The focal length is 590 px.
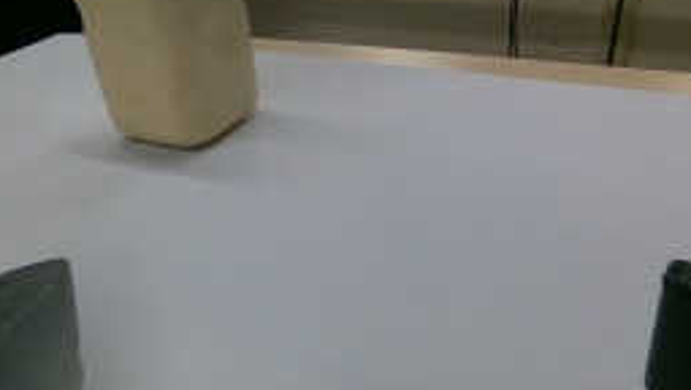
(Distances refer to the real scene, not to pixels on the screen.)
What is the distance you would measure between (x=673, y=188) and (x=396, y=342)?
0.167 m

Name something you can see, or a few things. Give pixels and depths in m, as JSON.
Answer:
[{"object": "cup", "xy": [166, 44], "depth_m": 0.330}]

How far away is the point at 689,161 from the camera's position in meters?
0.312

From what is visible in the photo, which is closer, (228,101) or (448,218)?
(448,218)

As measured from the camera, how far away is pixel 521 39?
4.873ft

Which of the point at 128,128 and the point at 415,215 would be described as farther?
the point at 128,128

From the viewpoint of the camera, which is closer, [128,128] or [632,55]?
[128,128]

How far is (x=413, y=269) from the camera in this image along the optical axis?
9.86 inches

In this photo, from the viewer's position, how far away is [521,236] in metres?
0.265

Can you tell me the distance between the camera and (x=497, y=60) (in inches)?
20.79

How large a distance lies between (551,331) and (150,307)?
158mm

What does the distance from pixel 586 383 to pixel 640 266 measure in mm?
70

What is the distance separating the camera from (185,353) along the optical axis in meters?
0.215

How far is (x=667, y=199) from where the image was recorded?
284 millimetres

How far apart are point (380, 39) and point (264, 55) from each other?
1.167 metres

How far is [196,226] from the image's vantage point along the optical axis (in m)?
0.292

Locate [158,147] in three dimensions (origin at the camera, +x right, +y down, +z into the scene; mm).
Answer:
(-121, -30, 377)

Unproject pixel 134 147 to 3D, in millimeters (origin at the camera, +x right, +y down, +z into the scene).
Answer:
(-138, -31, 380)
